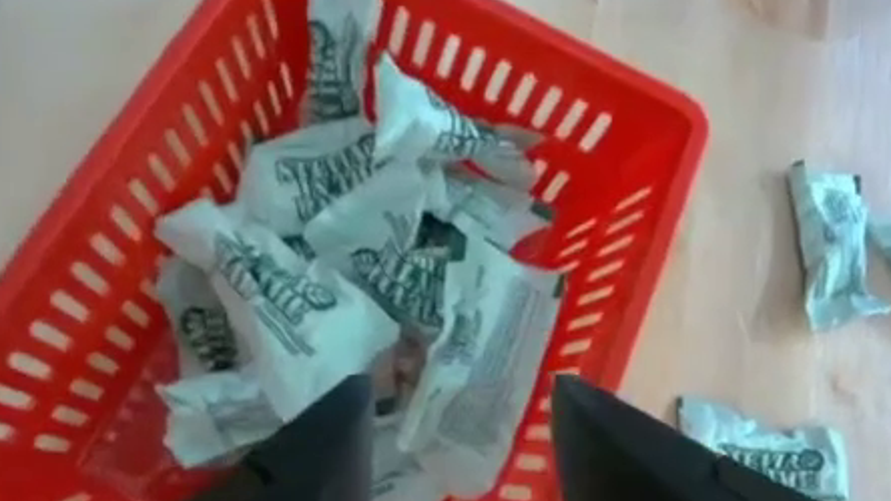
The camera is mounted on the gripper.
Operator: I need to know which of the red basket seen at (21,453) and the packet seen at (795,455) is closer to the gripper fingertips.
Robot: Relative to the fingertips, the closer of the red basket and the packet seen at (795,455) is the red basket.
